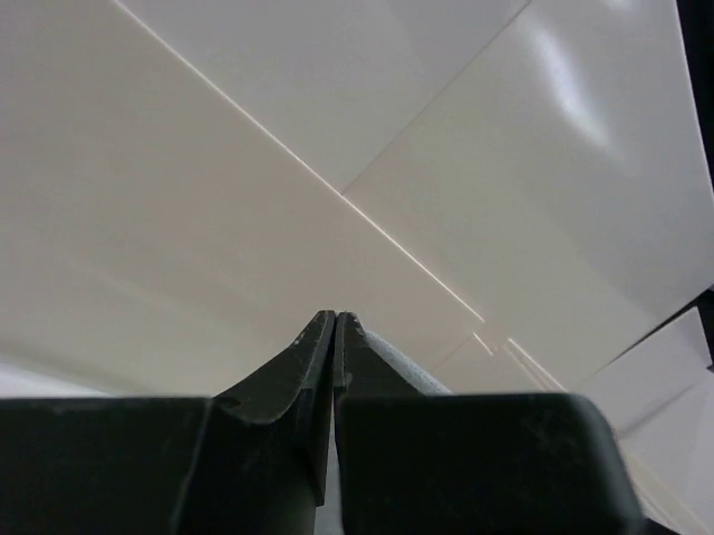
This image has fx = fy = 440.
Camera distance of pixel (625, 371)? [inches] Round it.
Its depth is about 51 inches.
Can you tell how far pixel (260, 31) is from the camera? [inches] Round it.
22 inches, roughly.
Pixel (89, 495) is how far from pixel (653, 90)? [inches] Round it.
They're about 39 inches apart.
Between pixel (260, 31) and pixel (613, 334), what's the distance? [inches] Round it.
About 47 inches.
